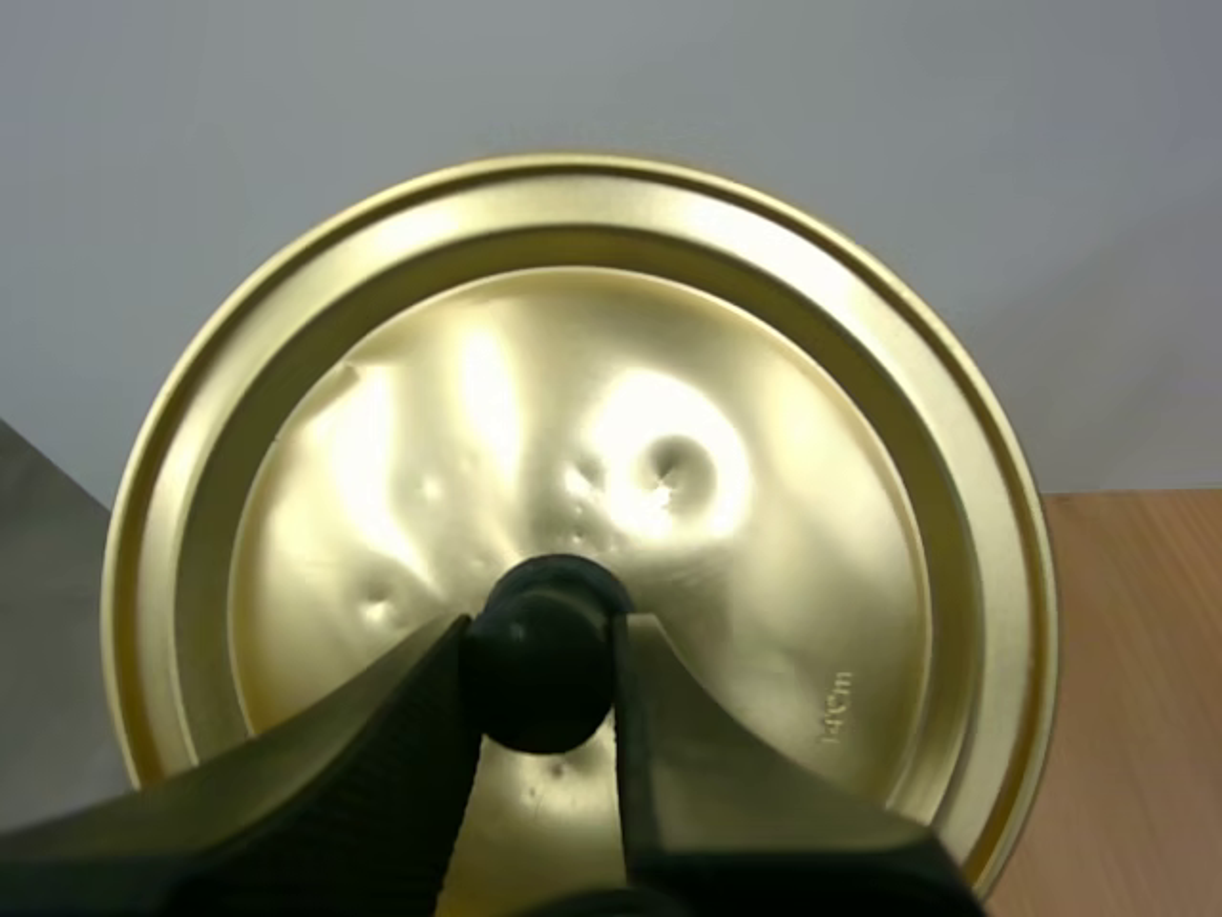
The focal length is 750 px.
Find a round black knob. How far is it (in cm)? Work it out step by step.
Pixel: (545, 640)
Opposite edges: (524, 753), (557, 555)
Apparent span = √((557 − 524)² + (753 − 555)²) = 201 px
True span ≈ 3.4 cm
Distance = focal length × true span / apparent span = 750 × 3.4 / 201 = 12.7 cm
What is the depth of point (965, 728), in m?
0.138
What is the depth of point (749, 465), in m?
0.150
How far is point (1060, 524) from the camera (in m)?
0.491
